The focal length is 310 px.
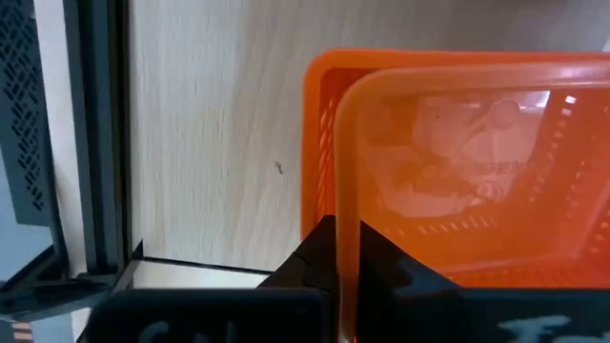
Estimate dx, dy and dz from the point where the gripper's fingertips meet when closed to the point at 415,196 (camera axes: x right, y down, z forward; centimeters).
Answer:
(3.8, -0.9, 2.9)

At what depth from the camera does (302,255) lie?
0.073m

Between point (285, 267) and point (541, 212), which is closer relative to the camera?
point (285, 267)

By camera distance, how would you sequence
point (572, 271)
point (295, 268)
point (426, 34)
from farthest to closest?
point (572, 271)
point (426, 34)
point (295, 268)

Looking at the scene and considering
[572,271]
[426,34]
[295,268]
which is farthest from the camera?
[572,271]

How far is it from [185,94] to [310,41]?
0.060 meters

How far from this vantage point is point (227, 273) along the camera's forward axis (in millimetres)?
175

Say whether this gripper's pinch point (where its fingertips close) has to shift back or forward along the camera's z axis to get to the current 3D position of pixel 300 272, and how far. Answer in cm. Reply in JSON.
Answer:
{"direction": "back", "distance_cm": 4.4}

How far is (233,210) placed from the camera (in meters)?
0.159

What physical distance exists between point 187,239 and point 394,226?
0.107 metres

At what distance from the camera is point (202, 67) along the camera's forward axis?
0.133 m

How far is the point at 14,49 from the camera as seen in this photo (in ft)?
1.336

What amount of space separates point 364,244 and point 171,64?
11.2cm

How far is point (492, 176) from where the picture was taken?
0.140 metres

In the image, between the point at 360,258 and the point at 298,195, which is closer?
the point at 360,258

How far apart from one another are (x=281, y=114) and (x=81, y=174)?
4.91 inches

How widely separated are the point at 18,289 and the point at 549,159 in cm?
31.4

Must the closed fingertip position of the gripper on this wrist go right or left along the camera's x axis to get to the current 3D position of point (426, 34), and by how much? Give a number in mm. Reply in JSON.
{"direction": "right", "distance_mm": 41}

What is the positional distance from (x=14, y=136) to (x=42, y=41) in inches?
16.58

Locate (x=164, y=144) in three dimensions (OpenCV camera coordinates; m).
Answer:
(-0.068, -0.014, 0.145)

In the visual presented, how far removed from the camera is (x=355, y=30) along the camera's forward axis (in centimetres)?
13.0

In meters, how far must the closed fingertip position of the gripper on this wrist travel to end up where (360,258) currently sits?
0.034

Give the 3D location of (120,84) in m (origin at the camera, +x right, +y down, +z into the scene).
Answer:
(-0.092, -0.044, 0.150)

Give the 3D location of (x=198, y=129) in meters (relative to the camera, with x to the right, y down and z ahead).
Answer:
(-0.051, -0.021, 0.143)

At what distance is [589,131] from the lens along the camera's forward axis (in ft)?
0.445

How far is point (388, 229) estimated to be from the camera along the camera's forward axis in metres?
0.142

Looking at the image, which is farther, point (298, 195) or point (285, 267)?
point (298, 195)
